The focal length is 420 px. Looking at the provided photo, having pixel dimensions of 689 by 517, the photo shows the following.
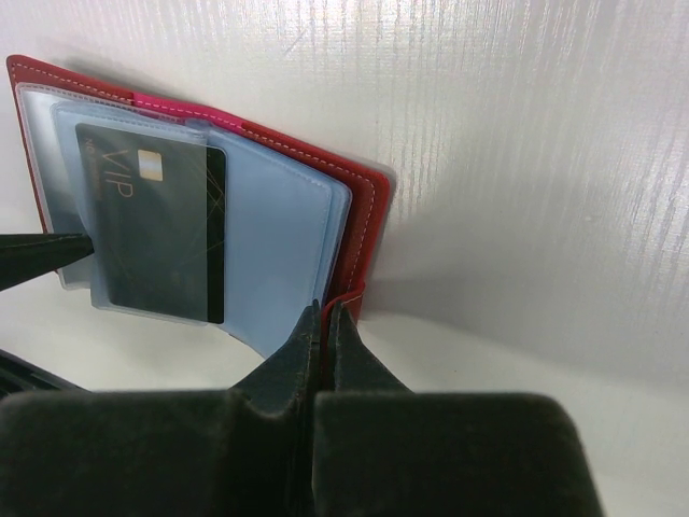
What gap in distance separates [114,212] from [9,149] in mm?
109

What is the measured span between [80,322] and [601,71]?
306mm

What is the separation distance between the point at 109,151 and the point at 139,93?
24mm

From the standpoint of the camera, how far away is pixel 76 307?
0.874 ft

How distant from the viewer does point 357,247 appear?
0.487 ft

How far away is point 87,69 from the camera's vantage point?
6.72 inches

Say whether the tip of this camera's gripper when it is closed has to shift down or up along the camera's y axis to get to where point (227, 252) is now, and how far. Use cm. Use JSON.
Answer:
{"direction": "up", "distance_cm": 2.3}

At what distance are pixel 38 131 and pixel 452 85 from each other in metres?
0.151

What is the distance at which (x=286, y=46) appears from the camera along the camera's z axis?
0.425ft

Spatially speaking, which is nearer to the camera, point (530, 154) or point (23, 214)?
point (530, 154)

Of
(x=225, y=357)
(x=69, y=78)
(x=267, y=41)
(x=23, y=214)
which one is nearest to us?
(x=267, y=41)

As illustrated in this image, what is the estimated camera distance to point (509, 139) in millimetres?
114

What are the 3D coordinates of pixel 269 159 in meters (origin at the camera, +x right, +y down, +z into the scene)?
(-0.026, -0.034, 0.142)

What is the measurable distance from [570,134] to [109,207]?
0.163 m

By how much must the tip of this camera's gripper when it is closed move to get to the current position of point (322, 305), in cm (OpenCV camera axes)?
(-0.3, -0.3, 1.0)

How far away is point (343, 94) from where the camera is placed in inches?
5.05

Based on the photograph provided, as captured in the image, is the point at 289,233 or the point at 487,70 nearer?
the point at 487,70

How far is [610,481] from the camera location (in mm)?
148

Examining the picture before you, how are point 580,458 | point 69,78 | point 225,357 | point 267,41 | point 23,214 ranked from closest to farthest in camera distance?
point 580,458 < point 267,41 < point 69,78 < point 225,357 < point 23,214

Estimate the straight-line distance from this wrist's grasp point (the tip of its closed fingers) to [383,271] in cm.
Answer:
2.5

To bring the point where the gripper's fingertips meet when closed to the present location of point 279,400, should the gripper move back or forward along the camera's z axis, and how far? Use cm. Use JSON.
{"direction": "back", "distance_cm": 7.7}

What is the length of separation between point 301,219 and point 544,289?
0.266 feet

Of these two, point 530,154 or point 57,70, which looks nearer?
point 530,154

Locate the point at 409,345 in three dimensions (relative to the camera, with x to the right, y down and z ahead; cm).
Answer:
(2.4, 3.2, 16.1)

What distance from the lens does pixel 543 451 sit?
31 mm

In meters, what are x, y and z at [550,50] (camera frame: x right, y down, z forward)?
(0.049, -0.051, 0.101)

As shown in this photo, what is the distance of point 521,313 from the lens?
5.30 inches
